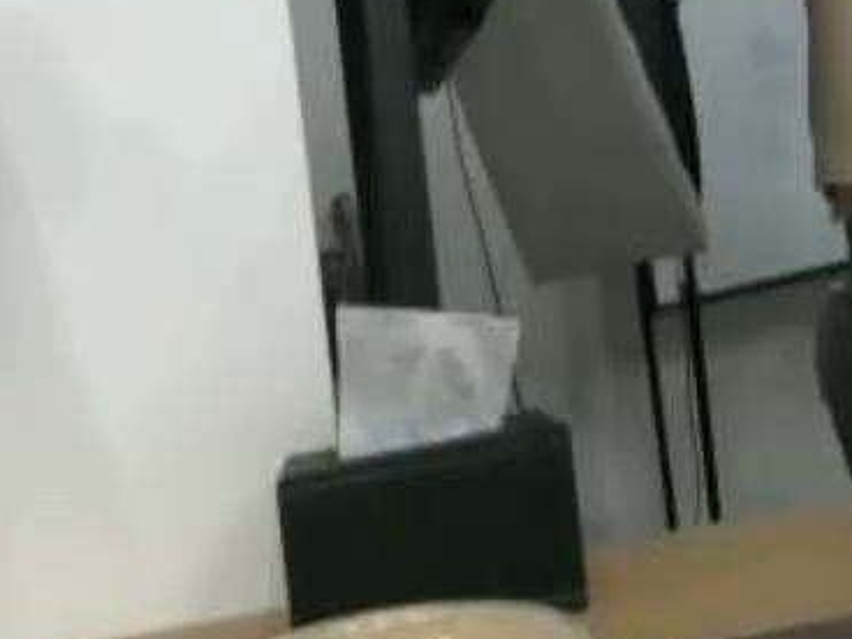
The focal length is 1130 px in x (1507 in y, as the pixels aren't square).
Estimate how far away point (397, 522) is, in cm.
74.4
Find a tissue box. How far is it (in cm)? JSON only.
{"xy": [475, 515], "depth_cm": 74.2}
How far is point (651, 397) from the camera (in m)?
2.80
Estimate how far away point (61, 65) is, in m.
0.93
